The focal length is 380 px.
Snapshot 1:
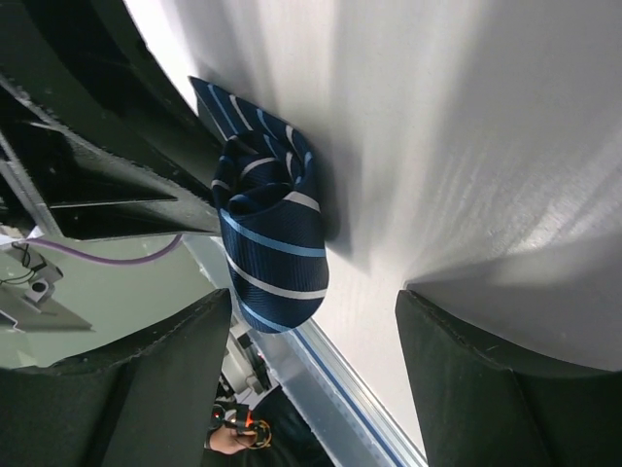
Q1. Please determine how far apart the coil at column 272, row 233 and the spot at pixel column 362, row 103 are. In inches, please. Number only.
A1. 2.2

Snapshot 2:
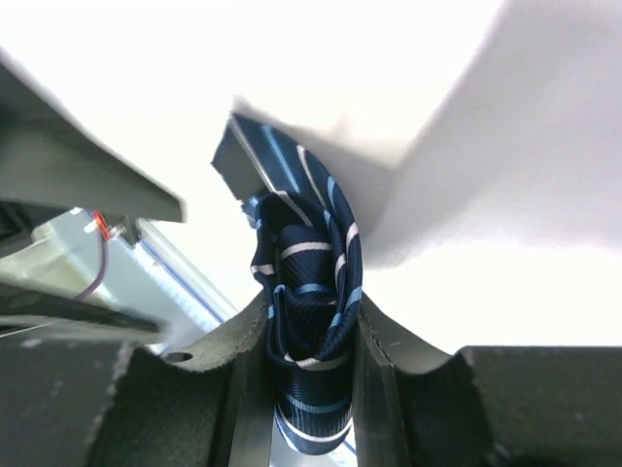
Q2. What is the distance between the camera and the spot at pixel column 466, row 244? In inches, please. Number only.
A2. 6.0

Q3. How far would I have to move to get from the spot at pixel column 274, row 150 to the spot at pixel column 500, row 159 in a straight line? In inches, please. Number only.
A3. 3.3

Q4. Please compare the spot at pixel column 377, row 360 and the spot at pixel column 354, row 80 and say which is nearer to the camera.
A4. spot at pixel column 377, row 360

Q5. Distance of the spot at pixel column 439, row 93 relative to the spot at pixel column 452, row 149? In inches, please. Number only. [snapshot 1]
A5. 0.6

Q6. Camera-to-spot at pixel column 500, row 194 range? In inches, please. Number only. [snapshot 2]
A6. 5.2

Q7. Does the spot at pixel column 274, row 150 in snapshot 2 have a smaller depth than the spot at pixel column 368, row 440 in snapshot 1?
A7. yes

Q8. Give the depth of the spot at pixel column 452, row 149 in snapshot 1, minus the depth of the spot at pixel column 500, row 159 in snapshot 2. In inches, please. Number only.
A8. -0.8

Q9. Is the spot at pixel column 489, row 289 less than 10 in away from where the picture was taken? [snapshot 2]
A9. yes

